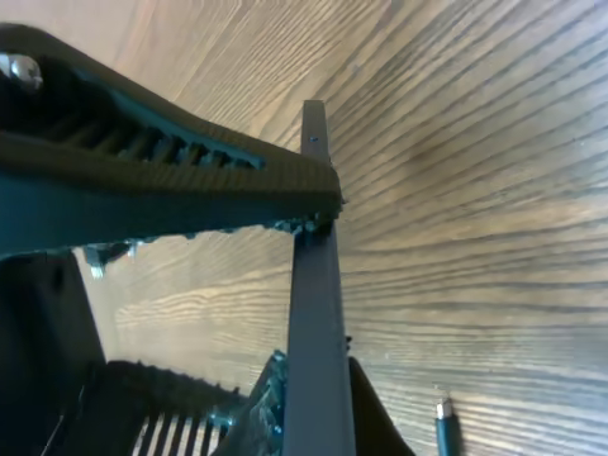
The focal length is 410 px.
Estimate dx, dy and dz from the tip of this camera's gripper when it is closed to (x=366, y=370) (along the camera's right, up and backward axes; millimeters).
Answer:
(36, -58, -169)

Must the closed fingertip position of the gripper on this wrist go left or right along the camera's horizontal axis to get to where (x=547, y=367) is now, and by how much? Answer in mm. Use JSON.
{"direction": "right", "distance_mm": 100}

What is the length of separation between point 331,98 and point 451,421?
20.2cm

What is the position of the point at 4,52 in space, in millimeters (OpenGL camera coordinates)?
(-55, 32, -78)

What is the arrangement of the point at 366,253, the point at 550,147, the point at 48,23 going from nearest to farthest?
the point at 550,147 < the point at 366,253 < the point at 48,23

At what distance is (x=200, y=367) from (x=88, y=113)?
464 millimetres

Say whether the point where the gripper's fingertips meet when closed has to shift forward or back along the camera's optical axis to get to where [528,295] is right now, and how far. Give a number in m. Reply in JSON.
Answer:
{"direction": "forward", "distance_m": 0.080}

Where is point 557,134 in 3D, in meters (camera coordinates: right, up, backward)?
(0.102, 0.037, -0.158)

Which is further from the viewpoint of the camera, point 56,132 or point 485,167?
point 485,167

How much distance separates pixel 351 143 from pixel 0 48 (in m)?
0.196

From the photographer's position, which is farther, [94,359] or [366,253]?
[366,253]

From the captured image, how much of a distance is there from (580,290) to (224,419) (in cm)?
14.3

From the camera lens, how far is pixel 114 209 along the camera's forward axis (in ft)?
0.207

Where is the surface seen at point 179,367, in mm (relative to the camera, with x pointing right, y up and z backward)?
(-168, -189, -565)

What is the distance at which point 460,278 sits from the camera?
20.2 cm

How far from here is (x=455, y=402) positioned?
21.2 cm

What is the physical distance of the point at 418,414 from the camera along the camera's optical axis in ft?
0.765

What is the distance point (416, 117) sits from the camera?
21.2 cm

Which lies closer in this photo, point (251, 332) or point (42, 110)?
point (42, 110)

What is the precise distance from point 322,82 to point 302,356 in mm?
234

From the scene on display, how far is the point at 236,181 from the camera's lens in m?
0.076

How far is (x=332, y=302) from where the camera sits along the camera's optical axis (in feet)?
0.240

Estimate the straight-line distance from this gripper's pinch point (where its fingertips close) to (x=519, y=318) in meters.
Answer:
0.125

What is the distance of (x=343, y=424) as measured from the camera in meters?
0.060

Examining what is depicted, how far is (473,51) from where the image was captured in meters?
0.183

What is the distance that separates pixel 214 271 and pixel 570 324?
13.40 inches

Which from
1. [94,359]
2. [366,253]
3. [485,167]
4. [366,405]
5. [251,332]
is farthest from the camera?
[251,332]
